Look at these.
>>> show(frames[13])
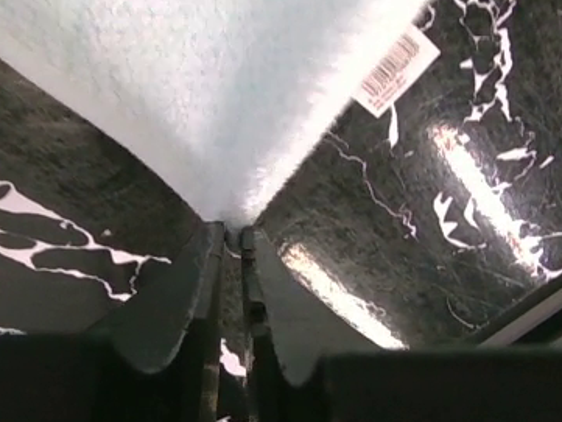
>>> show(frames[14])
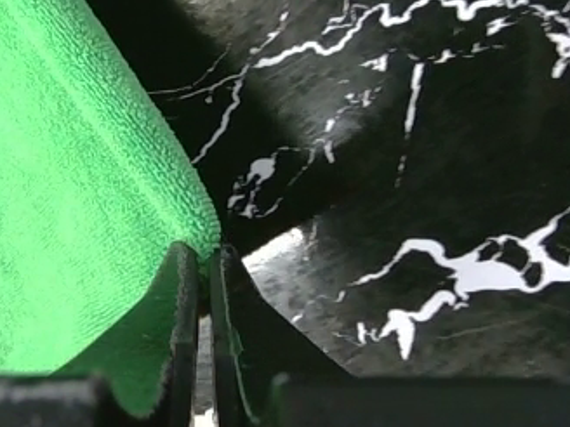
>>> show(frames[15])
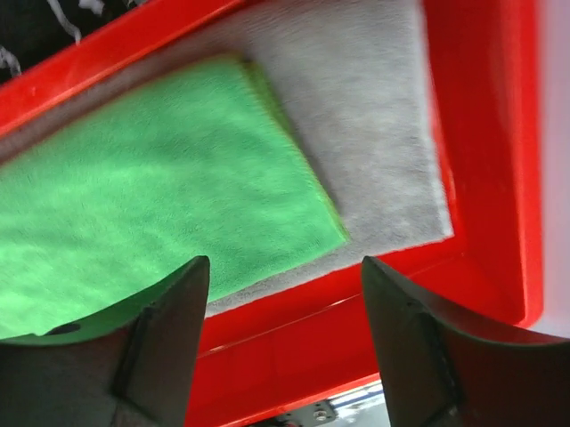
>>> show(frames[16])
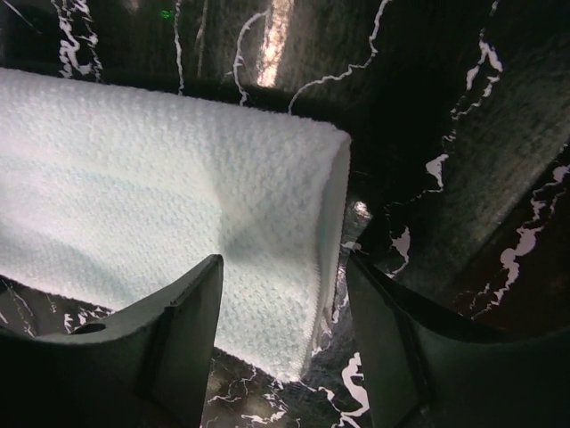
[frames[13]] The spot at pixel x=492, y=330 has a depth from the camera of 295 millimetres.
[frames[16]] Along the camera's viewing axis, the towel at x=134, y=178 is 145 millimetres out.
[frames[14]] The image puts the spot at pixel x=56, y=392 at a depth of 33 millimetres.
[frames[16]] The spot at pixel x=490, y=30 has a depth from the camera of 92 millimetres.
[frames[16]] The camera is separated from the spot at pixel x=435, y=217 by 126 millimetres.
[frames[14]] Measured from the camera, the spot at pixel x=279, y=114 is 185 millimetres away.
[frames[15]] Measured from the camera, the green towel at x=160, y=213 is 212 millimetres away.
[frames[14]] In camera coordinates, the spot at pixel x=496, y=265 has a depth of 180 millimetres.
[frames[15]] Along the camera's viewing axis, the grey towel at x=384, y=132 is 213 millimetres out.
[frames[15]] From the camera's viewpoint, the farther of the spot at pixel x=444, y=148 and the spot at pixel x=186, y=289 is the spot at pixel x=444, y=148.
